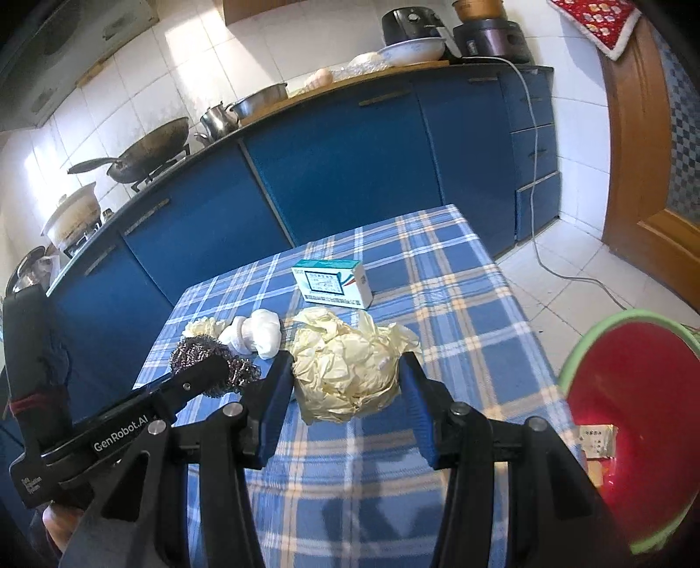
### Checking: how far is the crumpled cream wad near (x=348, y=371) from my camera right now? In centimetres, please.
10.7 cm

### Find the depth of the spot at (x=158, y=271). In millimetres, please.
569 mm

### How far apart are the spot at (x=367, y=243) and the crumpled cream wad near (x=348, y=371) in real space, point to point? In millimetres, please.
295 mm

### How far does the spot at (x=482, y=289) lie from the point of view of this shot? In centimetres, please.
24.3 cm

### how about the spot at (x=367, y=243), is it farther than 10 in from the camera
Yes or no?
yes

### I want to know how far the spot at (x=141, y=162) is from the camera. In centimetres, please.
54.5 cm

